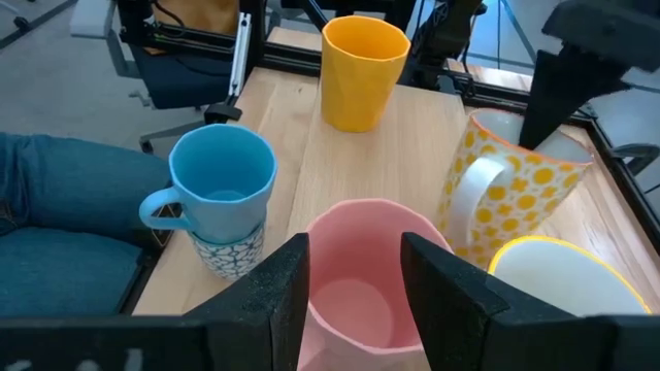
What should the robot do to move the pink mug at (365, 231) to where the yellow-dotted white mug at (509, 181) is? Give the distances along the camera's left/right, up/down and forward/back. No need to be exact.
right 97 millimeters; up 32 millimeters; forward 7 millimeters

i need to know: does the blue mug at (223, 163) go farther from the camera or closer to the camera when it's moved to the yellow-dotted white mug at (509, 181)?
closer

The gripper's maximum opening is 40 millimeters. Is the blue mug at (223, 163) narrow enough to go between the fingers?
no

